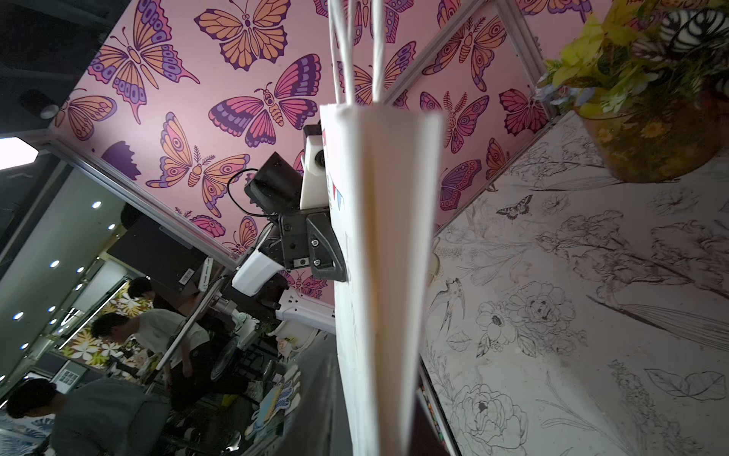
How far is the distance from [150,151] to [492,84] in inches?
37.96

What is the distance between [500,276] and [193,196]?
2.730 ft

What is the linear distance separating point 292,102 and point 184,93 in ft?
0.87

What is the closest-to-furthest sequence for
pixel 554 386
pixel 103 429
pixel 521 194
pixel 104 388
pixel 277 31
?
1. pixel 554 386
2. pixel 277 31
3. pixel 521 194
4. pixel 103 429
5. pixel 104 388

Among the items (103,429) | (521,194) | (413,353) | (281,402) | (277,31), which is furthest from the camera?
(103,429)

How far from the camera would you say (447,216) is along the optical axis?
88.8 cm

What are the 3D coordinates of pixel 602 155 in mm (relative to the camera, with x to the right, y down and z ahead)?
(487, -126, 508)

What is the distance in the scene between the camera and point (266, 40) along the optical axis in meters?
0.63

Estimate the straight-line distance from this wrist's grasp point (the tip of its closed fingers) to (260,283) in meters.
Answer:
0.41

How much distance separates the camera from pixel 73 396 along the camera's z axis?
71.85 inches

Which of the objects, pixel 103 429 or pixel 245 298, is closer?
pixel 245 298

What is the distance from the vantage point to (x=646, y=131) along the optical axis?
0.42m

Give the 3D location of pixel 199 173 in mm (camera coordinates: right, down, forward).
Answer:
(-444, -130, 717)

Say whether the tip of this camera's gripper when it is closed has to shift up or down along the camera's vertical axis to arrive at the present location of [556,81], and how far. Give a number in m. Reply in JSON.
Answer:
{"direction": "up", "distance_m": 0.265}

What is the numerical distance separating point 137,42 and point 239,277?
1.910 ft

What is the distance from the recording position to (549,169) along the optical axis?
0.66 metres

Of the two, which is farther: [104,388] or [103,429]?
[104,388]

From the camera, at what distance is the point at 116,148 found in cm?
66.2

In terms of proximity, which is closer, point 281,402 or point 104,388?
point 281,402

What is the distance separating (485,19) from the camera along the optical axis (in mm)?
679

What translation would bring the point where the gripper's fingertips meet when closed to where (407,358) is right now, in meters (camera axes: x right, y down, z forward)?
(0.011, -0.021, -0.035)

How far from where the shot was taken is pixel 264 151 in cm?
72.1

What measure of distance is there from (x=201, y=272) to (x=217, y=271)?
0.06m

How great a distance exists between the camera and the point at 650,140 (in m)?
0.43

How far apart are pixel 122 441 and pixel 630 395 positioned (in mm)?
2837

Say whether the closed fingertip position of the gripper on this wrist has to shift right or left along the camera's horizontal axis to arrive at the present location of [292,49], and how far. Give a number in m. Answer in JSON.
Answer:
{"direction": "left", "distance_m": 0.164}

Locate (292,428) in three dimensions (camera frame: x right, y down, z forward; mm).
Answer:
(-17, 49, 65)
